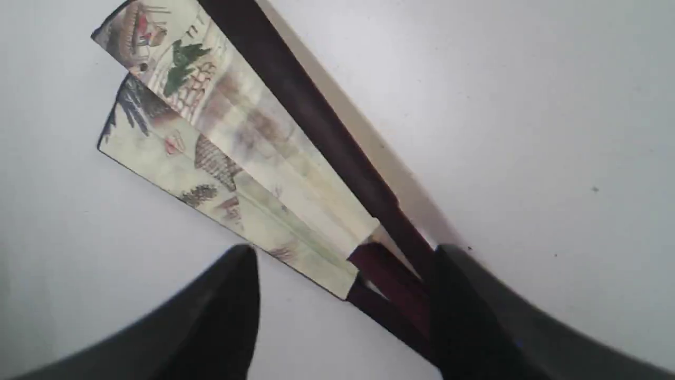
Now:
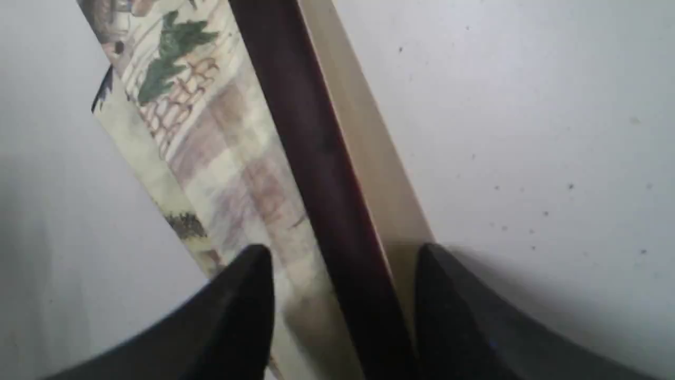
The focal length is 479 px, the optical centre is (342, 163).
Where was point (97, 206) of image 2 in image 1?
[75, 187]
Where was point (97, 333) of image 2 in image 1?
[67, 291]
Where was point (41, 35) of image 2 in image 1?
[23, 54]
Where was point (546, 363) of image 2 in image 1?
on the gripper
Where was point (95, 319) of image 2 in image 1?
[65, 280]
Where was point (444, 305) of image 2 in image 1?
on the gripper
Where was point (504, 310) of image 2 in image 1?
on the gripper
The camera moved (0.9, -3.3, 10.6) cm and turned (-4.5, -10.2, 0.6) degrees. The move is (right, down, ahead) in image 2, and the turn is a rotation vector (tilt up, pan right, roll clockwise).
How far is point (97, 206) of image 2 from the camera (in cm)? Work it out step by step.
Same point in image 1: (75, 187)
Lens distortion: small
Corrected for the turn = (75, 187) rotated by (4.5, 10.2, -0.6) degrees = (178, 151)
Shift in x = 178 − 97 = 81 px
Pixels from centre = 178 − 342 = -164 px
Depth = (focal length × move right − pixels from centre × move ahead) ÷ shift = (479 × 0.9 − (-164) × 10.6) ÷ 81 = (431.1 − (-1738.4)) ÷ 81 = 2169.5 ÷ 81 = 26.8 cm
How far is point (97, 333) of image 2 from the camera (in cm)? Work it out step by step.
Same point in image 1: (67, 291)
Lens distortion: small
Corrected for the turn = (67, 291) rotated by (4.5, 10.2, -0.6) degrees = (175, 245)
Shift in y = 245 − 333 = -88 px
Pixels from centre = 245 − 163 = 82 px
Depth = (focal length × move down − pixels from centre × move ahead) ÷ shift = (479 × (-3.3) − 82 × 10.6) ÷ (-88) = (-1580.7 − 869.2) ÷ (-88) = -2449.9 ÷ (-88) = 27.8 cm
